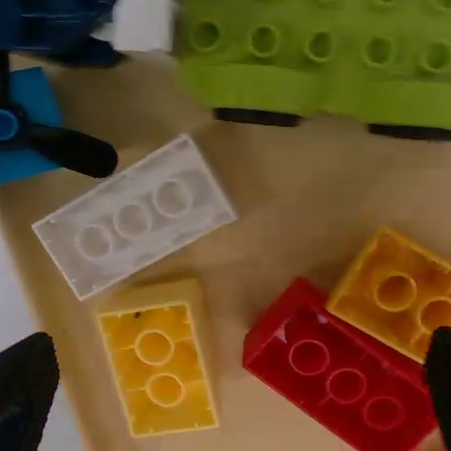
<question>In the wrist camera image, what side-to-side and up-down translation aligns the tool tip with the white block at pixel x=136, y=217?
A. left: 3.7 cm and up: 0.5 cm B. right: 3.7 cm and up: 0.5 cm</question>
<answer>A</answer>
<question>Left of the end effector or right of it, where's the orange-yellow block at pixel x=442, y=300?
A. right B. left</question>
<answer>A</answer>
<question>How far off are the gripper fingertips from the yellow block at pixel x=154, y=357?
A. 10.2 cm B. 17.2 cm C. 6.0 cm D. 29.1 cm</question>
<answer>C</answer>
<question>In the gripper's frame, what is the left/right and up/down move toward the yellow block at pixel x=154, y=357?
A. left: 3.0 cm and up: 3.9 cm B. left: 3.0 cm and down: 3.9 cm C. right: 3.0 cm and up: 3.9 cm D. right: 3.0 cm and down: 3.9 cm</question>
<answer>B</answer>
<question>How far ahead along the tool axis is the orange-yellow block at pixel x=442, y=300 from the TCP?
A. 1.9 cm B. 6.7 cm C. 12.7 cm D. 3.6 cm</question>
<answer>D</answer>
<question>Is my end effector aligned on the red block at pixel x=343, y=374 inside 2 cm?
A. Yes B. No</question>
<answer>B</answer>
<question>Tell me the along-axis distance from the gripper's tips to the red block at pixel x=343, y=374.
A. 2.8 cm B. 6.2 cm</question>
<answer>A</answer>
